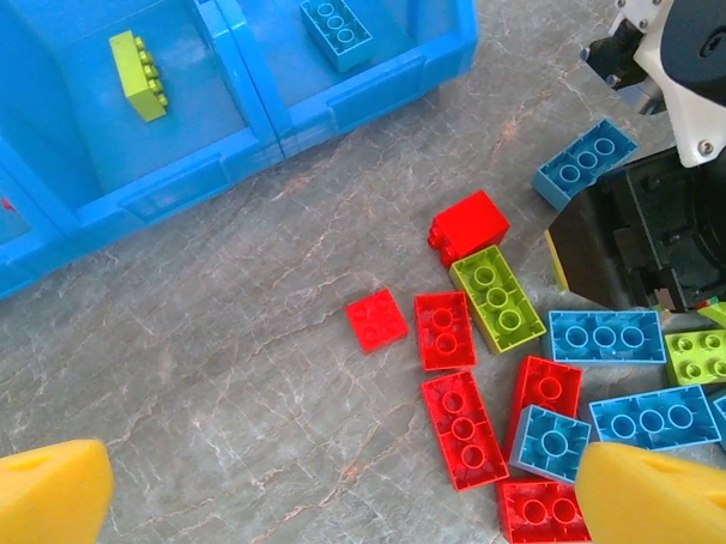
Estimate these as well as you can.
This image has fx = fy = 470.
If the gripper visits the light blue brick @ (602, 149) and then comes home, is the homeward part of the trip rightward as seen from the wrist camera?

no

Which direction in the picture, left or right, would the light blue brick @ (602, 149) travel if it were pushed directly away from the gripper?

right

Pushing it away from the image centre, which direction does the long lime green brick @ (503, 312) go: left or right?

right

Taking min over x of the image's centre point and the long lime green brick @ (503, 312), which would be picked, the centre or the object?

the centre

